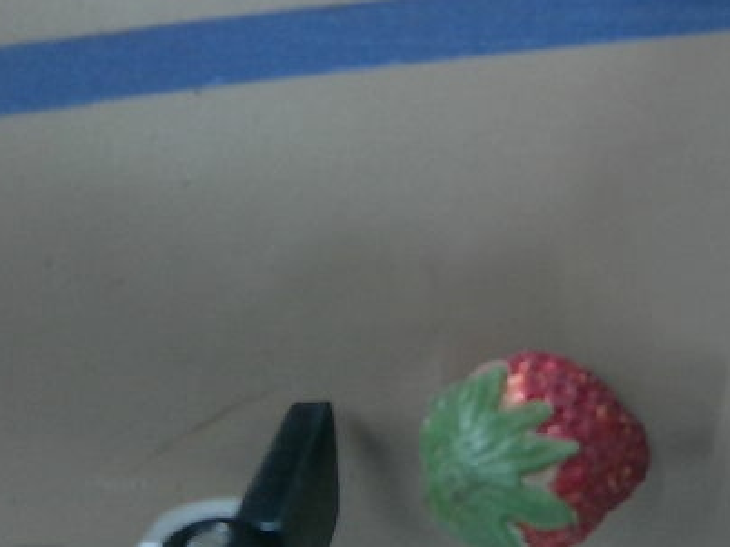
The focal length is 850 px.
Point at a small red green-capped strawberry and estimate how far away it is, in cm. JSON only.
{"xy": [532, 447], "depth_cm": 13.6}
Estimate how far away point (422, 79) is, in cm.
13.0
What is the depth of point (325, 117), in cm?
13.1
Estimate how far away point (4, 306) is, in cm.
13.7
